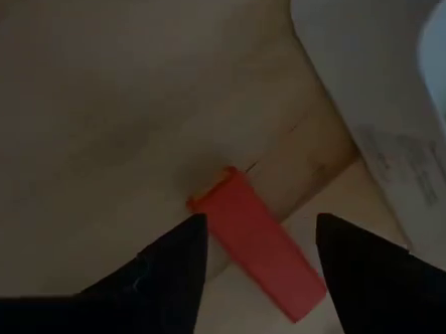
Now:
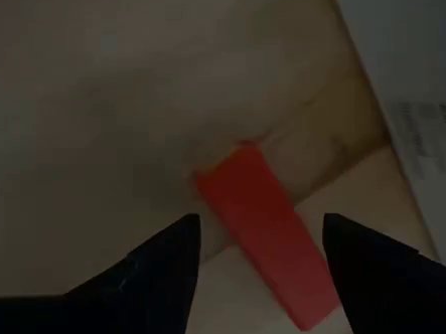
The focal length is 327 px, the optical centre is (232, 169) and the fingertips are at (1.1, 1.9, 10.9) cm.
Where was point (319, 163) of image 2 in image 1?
[300, 183]
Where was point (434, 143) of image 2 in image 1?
[394, 160]
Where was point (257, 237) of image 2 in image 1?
[252, 255]
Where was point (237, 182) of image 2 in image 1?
[230, 209]
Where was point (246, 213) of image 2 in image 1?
[240, 235]
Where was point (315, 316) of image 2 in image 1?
[304, 309]
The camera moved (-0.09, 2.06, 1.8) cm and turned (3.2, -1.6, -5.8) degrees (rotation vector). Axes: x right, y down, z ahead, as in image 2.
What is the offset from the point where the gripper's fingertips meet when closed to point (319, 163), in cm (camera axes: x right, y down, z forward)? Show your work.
In image 1: (300, 183)
Lens distortion: small
Without the rotation = (300, 183) rotated by (-3.2, 1.6, 5.8) degrees = (307, 209)
Disparity in y = 209 - 163 = 46 px
Pixels from centre = 209 - 169 = 40 px
Depth = (focal length · move down - pixels from centre · move ahead) / disparity = (327 · 2.06 - 40 · 1.8) / 46 = (673.62 - 72) / 46 = 601.62 / 46 = 13.1 cm
Right of the camera = (x - centre x) · depth / focal length = (319 - 232) · 13.1 / 327 = 3.5 cm
Down from the camera = (y - centre y) · depth / focal length = (163 - 169) · 13.1 / 327 = -0.2 cm
Offset = (right, down, depth) - fingertips = (3.5, -0.2, 13.1) - (1.1, 1.9, 10.9) = (2.4, -2.1, 2.2) cm
If I closed now, would that point be between the fingertips? no
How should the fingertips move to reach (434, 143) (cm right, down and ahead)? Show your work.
In image 1: (394, 160)
Lens distortion: small
Without the rotation = (394, 160) rotated by (-3.2, 1.6, 5.8) degrees = (405, 195)
Disparity in y = 195 - 143 = 52 px
Pixels from centre = 195 - 169 = 26 px
Depth = (focal length · move down - pixels from centre · move ahead) / disparity = (327 · 2.06 - 26 · 1.8) / 52 = (673.62 - 46.8) / 52 = 626.82 / 52 = 12.1 cm
Right of the camera = (x - centre x) · depth / focal length = (434 - 232) · 12.1 / 327 = 7.5 cm
Down from the camera = (y - centre y) · depth / focal length = (143 - 169) · 12.1 / 327 = -1.0 cm
Offset = (right, down, depth) - fingertips = (7.5, -1.0, 12.1) - (1.1, 1.9, 10.9) = (6.4, -2.9, 1.2) cm
If I closed now, would that point be between the fingertips? no
